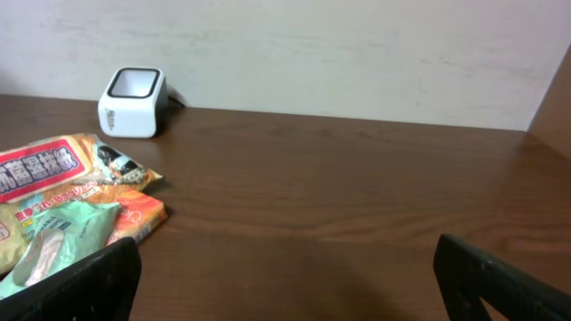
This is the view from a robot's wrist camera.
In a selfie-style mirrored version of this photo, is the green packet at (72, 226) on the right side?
yes

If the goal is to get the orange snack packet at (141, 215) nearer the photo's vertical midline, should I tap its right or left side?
left

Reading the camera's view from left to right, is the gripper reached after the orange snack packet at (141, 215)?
yes

